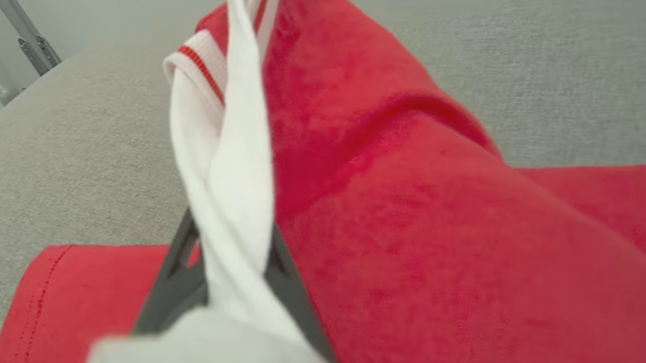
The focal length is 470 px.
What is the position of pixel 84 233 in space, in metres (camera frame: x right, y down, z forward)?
(-0.135, 0.030, 0.247)

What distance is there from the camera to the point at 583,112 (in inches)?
8.96

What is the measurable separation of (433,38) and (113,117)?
0.760 ft

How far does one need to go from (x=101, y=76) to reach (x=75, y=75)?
0.048 metres

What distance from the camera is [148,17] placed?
33.82 inches

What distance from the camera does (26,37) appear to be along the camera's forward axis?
95.3 centimetres

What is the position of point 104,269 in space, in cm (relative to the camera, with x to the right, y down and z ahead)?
(-10.0, 4.2, 20.2)

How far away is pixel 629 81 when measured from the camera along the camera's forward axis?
237 millimetres

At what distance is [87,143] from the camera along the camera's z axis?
1.050ft

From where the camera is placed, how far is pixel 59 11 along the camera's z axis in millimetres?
938

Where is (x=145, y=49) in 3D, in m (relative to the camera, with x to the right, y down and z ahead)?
(-0.170, -0.129, 0.427)

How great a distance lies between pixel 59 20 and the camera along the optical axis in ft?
3.121

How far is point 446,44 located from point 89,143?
0.817 feet

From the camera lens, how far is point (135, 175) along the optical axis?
0.274 m

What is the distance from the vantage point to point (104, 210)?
0.840 feet
